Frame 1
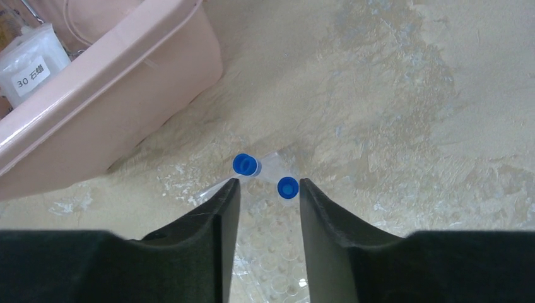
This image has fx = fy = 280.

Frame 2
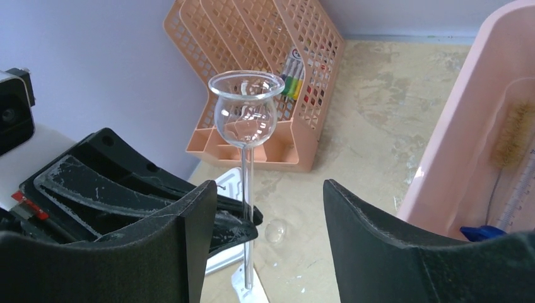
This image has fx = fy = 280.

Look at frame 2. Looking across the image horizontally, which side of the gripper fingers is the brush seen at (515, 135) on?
right

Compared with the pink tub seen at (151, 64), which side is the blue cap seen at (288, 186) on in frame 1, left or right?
right

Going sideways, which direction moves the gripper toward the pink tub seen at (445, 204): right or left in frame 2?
right

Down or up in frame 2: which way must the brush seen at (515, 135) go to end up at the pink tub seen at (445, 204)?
down

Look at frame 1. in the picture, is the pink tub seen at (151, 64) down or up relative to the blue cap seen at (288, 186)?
up

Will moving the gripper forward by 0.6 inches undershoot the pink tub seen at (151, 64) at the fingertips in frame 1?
yes

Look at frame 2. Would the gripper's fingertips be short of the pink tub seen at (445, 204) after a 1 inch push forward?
yes

